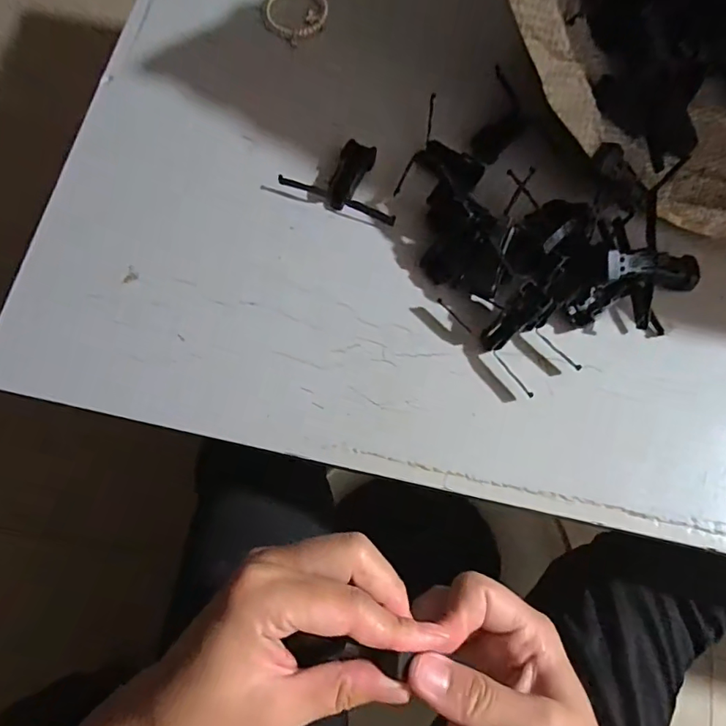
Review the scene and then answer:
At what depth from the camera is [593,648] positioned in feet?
1.180

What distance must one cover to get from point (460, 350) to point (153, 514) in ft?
1.574

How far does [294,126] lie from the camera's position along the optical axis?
0.402m

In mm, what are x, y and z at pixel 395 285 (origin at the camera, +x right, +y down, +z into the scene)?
(22, -50, 345)

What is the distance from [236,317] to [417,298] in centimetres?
12.1

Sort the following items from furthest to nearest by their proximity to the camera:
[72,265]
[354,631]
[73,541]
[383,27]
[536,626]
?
[73,541] > [383,27] > [72,265] > [536,626] > [354,631]

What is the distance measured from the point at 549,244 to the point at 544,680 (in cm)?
22.8

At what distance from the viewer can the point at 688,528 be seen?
0.288 meters

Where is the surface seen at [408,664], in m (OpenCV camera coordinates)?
(0.018, 0.120, 0.190)

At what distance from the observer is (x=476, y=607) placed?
20.9cm

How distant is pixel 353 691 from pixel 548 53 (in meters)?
0.351

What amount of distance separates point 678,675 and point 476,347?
0.987 ft

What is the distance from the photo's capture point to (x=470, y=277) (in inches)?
13.24

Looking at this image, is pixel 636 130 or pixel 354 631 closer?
pixel 354 631

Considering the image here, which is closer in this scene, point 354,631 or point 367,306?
point 354,631

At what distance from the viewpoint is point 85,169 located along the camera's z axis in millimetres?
376

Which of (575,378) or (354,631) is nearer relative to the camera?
(354,631)

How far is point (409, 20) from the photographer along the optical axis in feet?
1.445

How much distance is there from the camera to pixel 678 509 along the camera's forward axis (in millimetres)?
293

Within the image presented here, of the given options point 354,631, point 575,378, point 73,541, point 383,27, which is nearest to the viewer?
point 354,631

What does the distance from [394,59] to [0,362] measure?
37.6 centimetres

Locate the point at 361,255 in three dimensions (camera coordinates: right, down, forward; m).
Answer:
(-0.001, -0.072, 0.354)

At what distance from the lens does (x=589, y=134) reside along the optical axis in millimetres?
327
